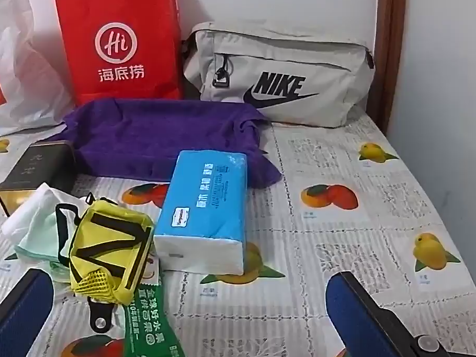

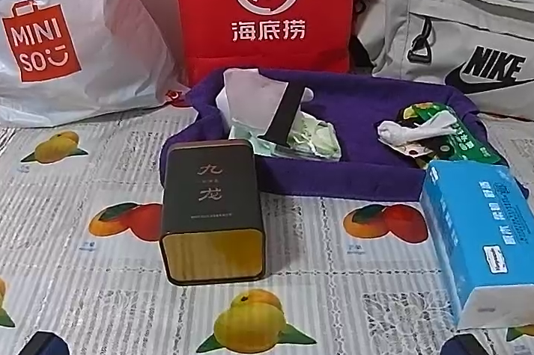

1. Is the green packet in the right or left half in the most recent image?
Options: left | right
right
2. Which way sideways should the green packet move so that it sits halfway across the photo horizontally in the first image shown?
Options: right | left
right
